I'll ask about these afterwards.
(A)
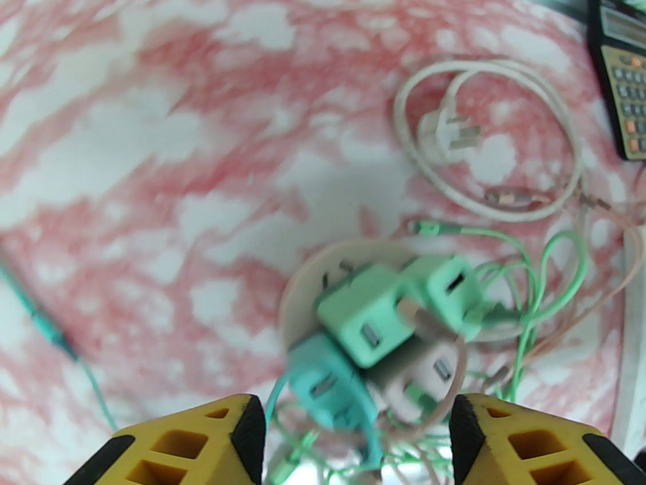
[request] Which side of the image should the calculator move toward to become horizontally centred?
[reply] left
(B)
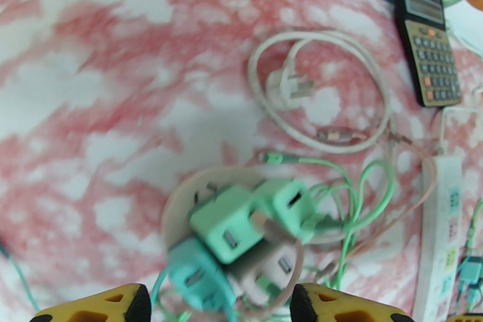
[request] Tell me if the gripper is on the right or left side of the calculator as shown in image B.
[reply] left
